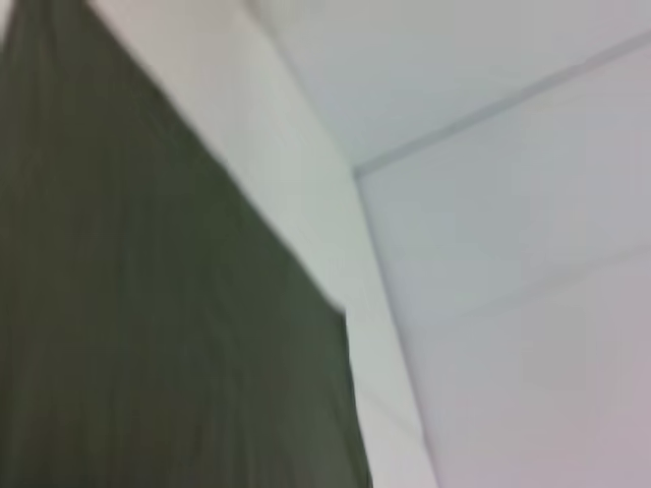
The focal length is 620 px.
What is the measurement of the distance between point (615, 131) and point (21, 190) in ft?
3.312

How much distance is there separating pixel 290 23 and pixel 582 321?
2.094 ft

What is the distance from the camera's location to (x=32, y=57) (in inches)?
14.63

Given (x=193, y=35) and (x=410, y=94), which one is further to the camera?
(x=410, y=94)

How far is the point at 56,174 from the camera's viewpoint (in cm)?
34.7

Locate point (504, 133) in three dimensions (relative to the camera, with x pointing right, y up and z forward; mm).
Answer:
(341, 210, 1145)

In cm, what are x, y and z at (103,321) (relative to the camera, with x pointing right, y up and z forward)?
(-11.5, -4.0, 33.2)

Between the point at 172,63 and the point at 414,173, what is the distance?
694 mm

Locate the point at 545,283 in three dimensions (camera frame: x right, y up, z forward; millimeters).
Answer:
(367, -57, 1008)

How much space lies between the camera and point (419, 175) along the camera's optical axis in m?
1.189

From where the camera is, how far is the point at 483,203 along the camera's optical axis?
1112 millimetres

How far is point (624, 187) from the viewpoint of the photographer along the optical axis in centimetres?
102.0

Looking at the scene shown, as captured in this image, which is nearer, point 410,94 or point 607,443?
point 607,443

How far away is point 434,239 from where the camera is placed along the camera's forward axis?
1.124 meters

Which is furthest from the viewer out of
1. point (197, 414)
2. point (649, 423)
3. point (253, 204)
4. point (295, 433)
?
point (649, 423)

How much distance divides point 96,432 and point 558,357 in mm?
810

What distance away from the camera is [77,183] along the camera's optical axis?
0.362m

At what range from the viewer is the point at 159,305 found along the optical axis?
38.9 centimetres

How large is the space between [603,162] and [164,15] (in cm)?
77.5

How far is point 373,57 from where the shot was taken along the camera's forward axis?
102.1cm

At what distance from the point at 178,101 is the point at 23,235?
0.285 meters

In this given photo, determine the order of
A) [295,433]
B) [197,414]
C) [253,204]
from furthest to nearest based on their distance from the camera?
[253,204] > [295,433] > [197,414]

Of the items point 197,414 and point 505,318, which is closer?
point 197,414
